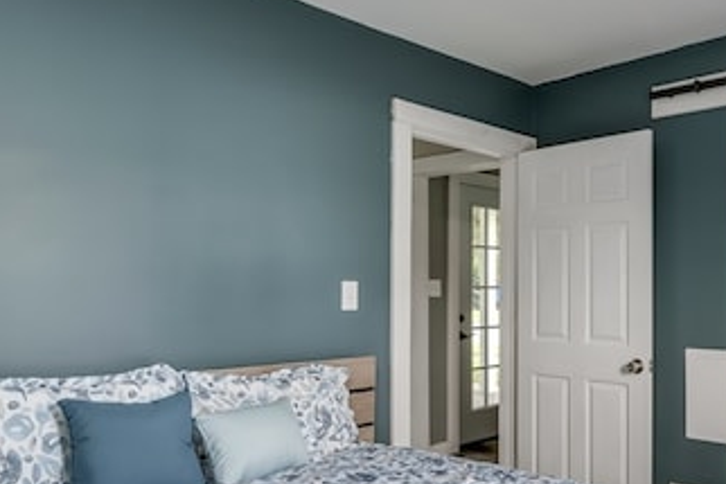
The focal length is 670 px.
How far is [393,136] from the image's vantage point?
3398 millimetres

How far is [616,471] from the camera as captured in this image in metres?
3.26

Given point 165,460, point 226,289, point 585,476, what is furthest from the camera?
point 585,476

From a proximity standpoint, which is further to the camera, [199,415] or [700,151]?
[700,151]

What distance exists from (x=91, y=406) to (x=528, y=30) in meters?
2.45

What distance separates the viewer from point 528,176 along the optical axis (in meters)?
3.83

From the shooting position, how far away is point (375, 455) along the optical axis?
98.5 inches

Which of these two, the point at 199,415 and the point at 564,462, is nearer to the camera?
the point at 199,415

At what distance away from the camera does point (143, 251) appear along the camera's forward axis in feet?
8.64

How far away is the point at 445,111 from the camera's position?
364 cm

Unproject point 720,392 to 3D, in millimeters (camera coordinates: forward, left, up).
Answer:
(2982, -1740, -737)

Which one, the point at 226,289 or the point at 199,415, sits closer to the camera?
the point at 199,415

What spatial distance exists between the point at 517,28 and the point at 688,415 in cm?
211

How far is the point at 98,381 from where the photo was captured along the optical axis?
230cm

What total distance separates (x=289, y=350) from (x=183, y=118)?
101 cm

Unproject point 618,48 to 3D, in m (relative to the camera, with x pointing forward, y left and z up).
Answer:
(3.40, -1.34, 1.02)

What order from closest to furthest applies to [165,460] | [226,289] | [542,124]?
1. [165,460]
2. [226,289]
3. [542,124]

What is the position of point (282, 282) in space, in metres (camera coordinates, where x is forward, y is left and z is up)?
(2.99, 0.32, -0.18)

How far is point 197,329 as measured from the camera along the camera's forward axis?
2738mm

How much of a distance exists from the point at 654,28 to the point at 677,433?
203cm

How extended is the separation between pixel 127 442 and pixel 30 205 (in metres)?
0.86

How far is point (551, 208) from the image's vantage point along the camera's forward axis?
145 inches

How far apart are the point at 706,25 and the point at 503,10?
0.99 meters
